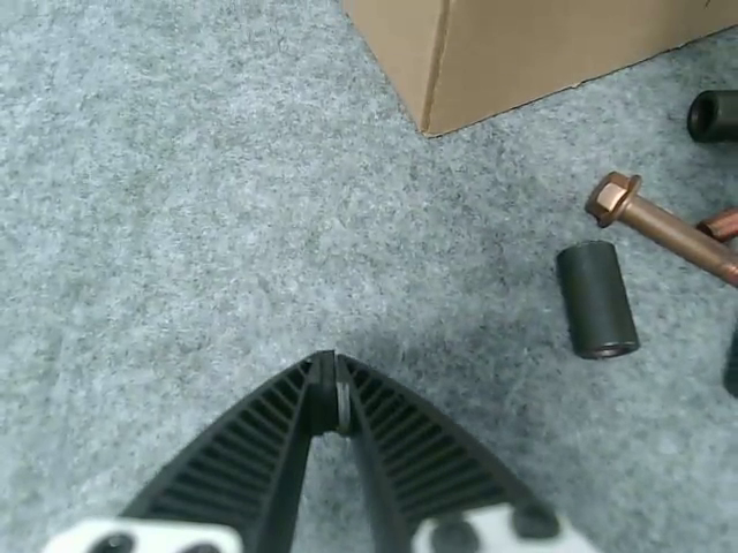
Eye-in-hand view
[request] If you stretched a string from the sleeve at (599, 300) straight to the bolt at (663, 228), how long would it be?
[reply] 0.040 metres
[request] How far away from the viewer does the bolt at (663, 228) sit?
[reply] 0.174 metres
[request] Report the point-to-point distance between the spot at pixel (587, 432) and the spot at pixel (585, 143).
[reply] 0.108 metres
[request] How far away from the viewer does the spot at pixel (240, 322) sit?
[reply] 0.171 metres
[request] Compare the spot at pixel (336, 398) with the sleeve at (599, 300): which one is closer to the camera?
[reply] the spot at pixel (336, 398)
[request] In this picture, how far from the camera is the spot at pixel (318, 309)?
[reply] 0.173 metres
